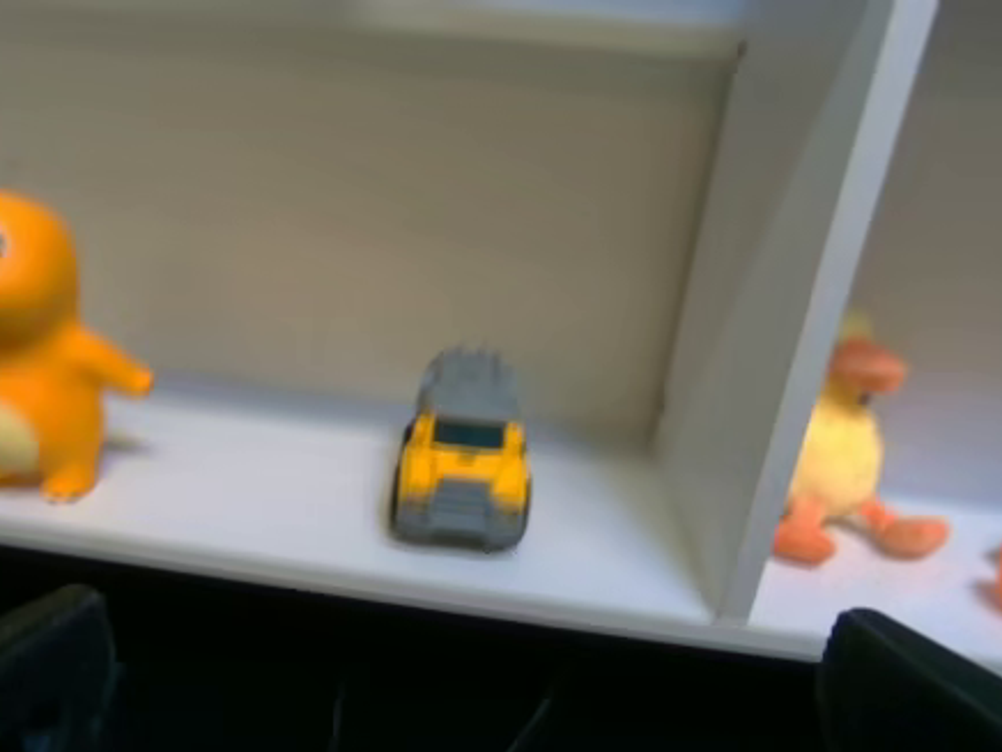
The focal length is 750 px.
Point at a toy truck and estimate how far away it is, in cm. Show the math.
Location: (460, 481)
Edge pixels: (403, 441), (524, 455)
Span in the image = sqrt((524 - 403)**2 + (455 - 441)**2) = 122 px
True span ~ 5.4 cm
Depth = focal length * true span / span in the image = 750 * 5.4 / 122 = 33.2 cm
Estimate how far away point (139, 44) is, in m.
0.430
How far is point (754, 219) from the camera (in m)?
0.328
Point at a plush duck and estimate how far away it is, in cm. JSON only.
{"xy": [839, 467], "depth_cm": 36.5}
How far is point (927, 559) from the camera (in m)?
0.366
